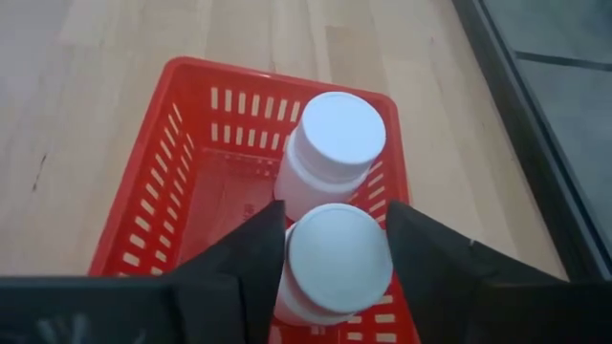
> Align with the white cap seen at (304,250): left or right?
Left
